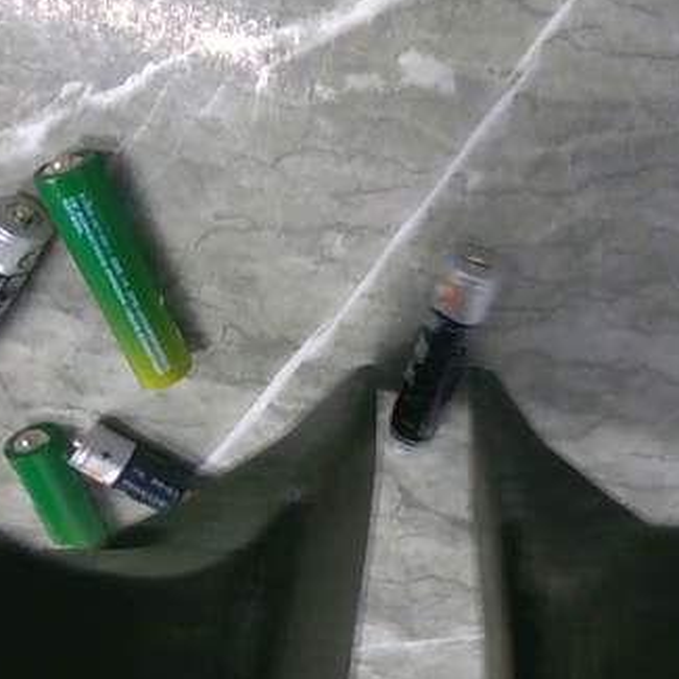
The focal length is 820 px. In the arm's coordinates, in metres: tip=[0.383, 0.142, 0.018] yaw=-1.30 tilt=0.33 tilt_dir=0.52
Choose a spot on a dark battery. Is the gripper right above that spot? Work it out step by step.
Dark battery: pixel (107, 456)
Going straight down, the gripper lands at: (420, 385)
Error right in the image ≈ -0.062 m
Error up in the image ≈ -0.018 m
Image right, in the arm's axes = (cos(yaw), sin(yaw)) = (cos(-1.30), sin(-1.30)) = (0.267, -0.964)
Image up, in the arm's axes = (-sin(yaw), cos(yaw)) = (0.964, 0.267)
Move = error right × image right + error up × image up = -0.062 × (0.267, -0.964) + (-0.018) × (0.964, 0.267) = (-0.034, 0.055) m
Target = tip + move = (0.383, 0.142) + (-0.034, 0.055) = (0.349, 0.197) m
Distance to move = √((-0.034)² + 0.055²) = 0.065 m
Lined up (within 0.02 m)? 0.065 ≥ 0.02, so no
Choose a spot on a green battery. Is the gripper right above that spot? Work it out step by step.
Green battery: pixel (74, 184)
Going straight down, the gripper lands at: (420, 385)
Error right in the image ≈ -0.053 m
Error up in the image ≈ 0.041 m
Image right, in the arm's axes = (cos(yaw), sin(yaw)) = (cos(-1.30), sin(-1.30)) = (0.267, -0.964)
Image up, in the arm's axes = (-sin(yaw), cos(yaw)) = (0.964, 0.267)
Move = error right × image right + error up × image up = -0.053 × (0.267, -0.964) + 0.041 × (0.964, 0.267) = (0.025, 0.062) m
Target = tip + move = (0.383, 0.142) + (0.025, 0.062) = (0.408, 0.204) m
Distance to move = √(0.025² + 0.062²) = 0.067 m
Lined up (within 0.02 m)? 0.067 ≥ 0.02, so no
